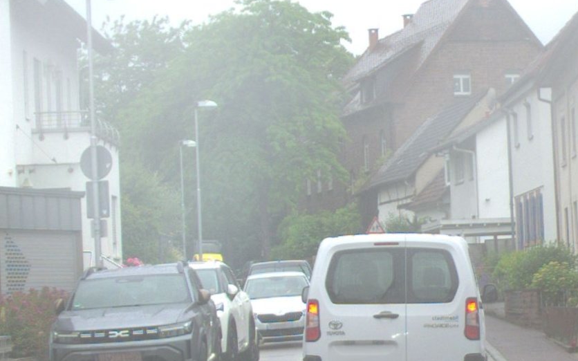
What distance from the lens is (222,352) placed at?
88.7 feet

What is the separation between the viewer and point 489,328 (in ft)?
72.9

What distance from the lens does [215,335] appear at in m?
27.2

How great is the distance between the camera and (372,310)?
22.3 metres

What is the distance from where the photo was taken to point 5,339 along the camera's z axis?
33.8 metres

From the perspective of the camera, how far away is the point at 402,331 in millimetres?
22223

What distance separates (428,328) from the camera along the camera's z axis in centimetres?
2219

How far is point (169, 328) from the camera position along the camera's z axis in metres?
26.9

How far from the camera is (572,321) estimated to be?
4187cm
